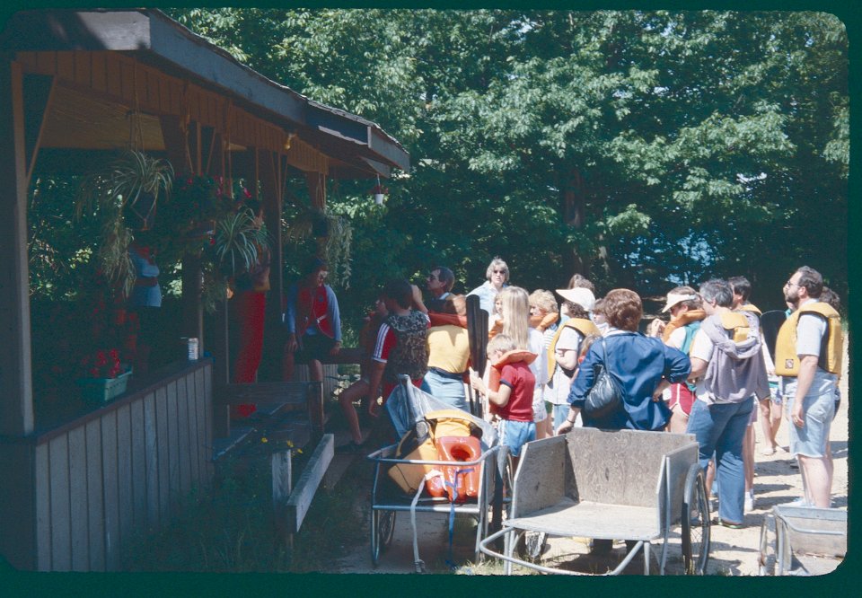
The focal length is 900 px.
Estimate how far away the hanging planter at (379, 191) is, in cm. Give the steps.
Edges: (377, 177), (382, 205)
Real size ≈ 35.9 cm
Size in the image = sqrt((382 - 377)^2 + (205 - 177)^2) = 28 px
Depth = focal length * real size / size in the image = 900 * 35.9 / 28 = 1153.9 cm
